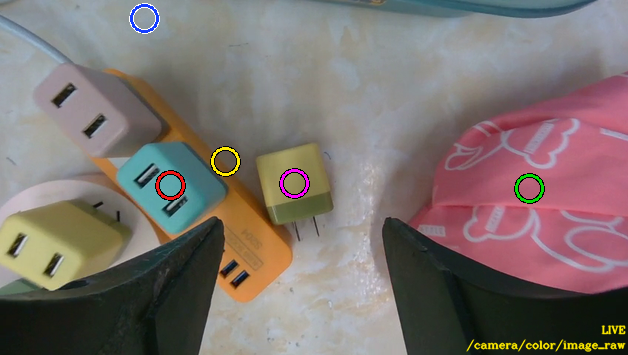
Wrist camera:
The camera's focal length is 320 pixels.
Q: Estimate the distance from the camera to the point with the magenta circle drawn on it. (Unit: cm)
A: 19.7
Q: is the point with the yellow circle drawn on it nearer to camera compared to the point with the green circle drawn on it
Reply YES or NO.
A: NO
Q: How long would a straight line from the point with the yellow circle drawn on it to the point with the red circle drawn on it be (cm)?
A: 7.7
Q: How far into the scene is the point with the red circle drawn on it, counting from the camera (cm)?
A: 14.4
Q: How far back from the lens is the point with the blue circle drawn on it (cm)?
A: 20.7
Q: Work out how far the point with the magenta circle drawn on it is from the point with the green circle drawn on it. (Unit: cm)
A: 12.3
